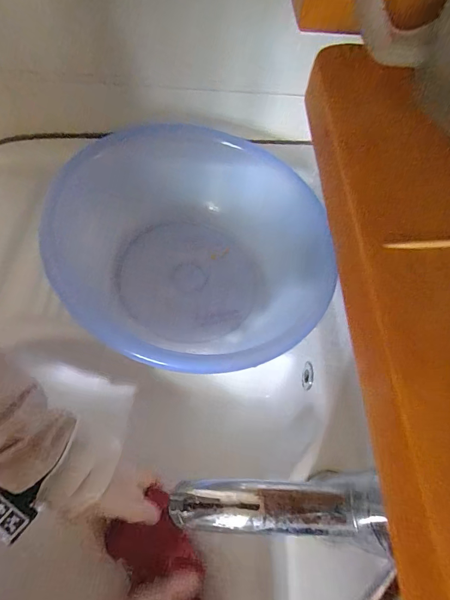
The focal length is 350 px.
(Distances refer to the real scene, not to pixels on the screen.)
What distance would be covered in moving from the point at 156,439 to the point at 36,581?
19.0cm

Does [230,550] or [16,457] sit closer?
[16,457]

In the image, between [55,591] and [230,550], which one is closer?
[55,591]

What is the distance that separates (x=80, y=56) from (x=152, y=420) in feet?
1.561

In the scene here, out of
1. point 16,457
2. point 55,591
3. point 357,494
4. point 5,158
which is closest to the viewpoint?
point 357,494

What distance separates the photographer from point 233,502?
203 millimetres

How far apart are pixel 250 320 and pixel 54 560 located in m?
0.353

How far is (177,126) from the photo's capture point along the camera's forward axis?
457mm

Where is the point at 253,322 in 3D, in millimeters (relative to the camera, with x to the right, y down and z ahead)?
(37, 29, 456)

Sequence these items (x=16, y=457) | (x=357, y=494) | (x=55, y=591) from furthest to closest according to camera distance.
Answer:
(x=55, y=591), (x=16, y=457), (x=357, y=494)

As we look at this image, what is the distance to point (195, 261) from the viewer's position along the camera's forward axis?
19.57 inches

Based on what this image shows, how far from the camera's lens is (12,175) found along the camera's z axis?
1.604ft

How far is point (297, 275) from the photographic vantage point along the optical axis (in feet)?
1.514

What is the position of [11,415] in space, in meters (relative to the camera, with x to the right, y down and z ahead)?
(-0.187, 0.101, 0.303)

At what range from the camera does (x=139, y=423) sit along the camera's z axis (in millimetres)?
486

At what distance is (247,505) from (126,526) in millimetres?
309

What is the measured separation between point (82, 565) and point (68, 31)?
0.600 metres

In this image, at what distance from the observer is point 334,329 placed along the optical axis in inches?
15.42

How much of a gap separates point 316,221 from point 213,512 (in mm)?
363

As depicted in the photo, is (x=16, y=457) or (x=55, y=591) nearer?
(x=16, y=457)

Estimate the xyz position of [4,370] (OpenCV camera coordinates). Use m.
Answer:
(-0.195, 0.062, 0.306)

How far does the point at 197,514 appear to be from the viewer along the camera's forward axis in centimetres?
20.9

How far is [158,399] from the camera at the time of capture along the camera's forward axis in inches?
19.30
